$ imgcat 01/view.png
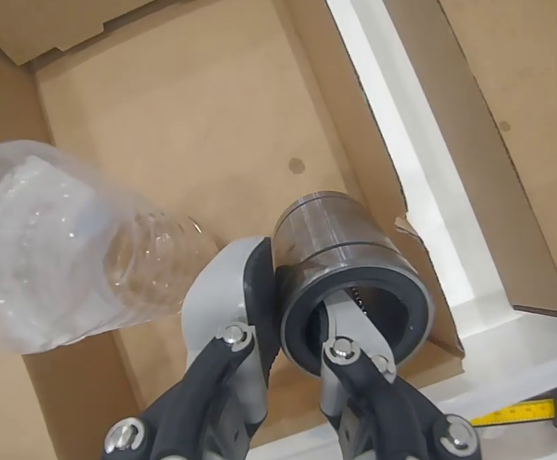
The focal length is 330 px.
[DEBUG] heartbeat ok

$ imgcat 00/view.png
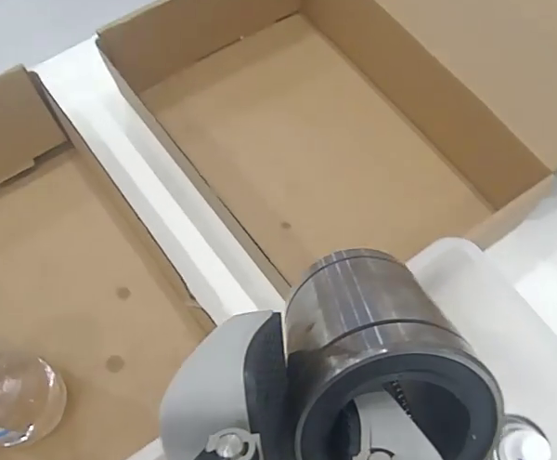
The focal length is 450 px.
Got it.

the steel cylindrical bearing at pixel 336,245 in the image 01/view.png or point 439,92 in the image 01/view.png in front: the steel cylindrical bearing at pixel 336,245 in the image 01/view.png
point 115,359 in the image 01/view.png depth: 220 millimeters
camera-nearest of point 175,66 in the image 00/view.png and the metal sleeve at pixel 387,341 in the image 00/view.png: the metal sleeve at pixel 387,341 in the image 00/view.png
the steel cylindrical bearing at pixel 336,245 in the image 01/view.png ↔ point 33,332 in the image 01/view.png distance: 102 millimeters
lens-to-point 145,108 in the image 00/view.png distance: 375 millimeters
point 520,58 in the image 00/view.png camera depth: 428 millimeters
